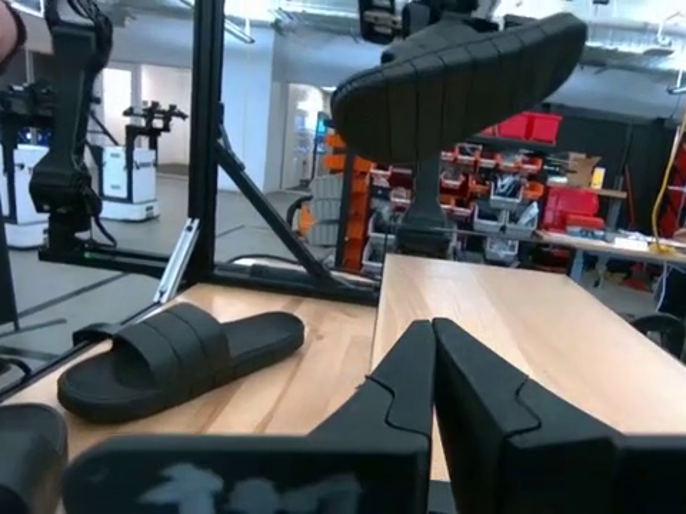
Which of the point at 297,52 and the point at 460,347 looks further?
the point at 297,52

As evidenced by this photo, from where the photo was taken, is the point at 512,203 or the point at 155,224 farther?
the point at 155,224

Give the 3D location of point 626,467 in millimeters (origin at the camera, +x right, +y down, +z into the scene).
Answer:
(21, 16, 32)

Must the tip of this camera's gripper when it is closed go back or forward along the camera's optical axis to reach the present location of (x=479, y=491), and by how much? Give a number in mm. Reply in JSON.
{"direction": "back", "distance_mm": 41}

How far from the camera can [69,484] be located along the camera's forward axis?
37 mm

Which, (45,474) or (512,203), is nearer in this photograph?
(45,474)

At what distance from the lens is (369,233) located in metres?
2.44

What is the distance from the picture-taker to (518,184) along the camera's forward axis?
2.13 m

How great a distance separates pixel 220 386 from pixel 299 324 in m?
0.14

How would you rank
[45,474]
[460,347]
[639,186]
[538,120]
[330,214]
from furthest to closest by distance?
1. [639,186]
2. [330,214]
3. [538,120]
4. [45,474]
5. [460,347]

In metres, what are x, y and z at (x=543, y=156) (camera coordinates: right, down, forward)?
(0.979, -0.492, 2.158)

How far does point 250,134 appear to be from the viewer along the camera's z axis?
4.86 meters

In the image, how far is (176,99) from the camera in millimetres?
4715

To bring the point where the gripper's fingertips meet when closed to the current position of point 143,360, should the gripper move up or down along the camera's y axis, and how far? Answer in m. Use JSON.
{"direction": "down", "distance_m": 0.077}

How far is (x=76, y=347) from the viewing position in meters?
0.54

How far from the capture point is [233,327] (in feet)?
1.86

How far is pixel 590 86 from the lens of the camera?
170.63 inches

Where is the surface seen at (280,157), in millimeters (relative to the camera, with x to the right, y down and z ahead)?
(-639, -1042, 4913)

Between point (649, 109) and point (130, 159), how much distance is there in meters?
4.93

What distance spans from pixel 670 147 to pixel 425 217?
3793mm

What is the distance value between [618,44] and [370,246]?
141.78 inches

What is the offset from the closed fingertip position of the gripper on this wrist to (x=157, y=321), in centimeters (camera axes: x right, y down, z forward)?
(-20.0, 4.5, 35.8)

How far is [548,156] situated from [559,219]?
13.47 inches

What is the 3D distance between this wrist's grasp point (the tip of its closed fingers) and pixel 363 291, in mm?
653

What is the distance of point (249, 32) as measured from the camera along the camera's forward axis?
4.75m

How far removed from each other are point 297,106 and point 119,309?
9.662 feet

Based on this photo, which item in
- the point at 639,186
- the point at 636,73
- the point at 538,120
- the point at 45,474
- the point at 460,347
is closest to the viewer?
the point at 460,347
